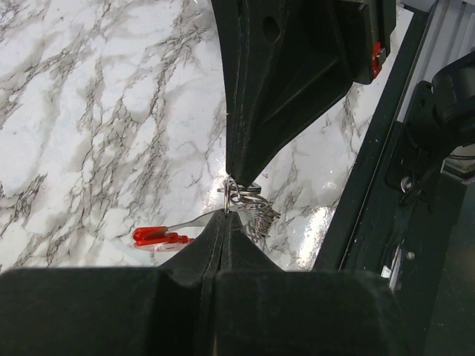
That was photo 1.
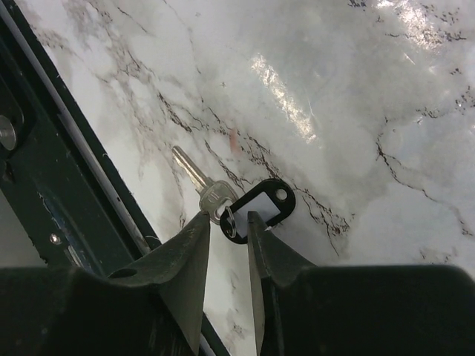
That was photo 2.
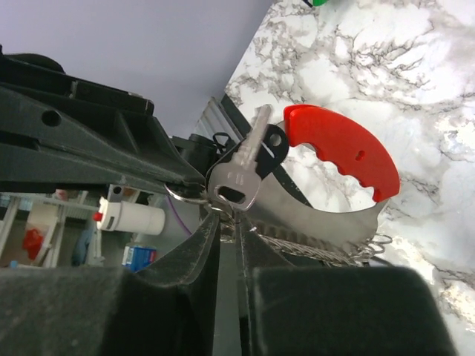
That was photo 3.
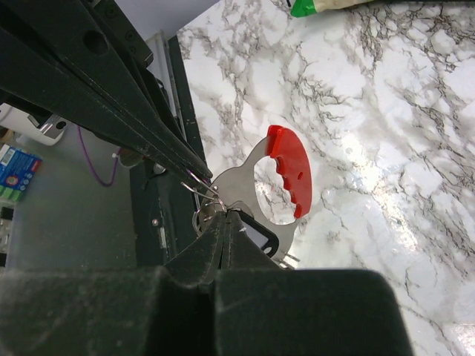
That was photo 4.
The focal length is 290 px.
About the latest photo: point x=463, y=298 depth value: 0.273 meters.
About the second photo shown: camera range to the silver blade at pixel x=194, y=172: 0.170 meters.
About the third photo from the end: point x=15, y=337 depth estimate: 0.030 meters.
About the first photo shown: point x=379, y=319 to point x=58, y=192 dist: 0.440 meters.
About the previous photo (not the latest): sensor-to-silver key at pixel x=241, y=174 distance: 0.142 meters.
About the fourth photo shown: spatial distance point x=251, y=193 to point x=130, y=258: 0.378 meters.
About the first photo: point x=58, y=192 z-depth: 0.387 meters.
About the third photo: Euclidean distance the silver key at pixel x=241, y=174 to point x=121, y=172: 0.061 meters.
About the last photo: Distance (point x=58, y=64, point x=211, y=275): 0.100 meters.
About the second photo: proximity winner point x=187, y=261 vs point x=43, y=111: Point x=187, y=261.
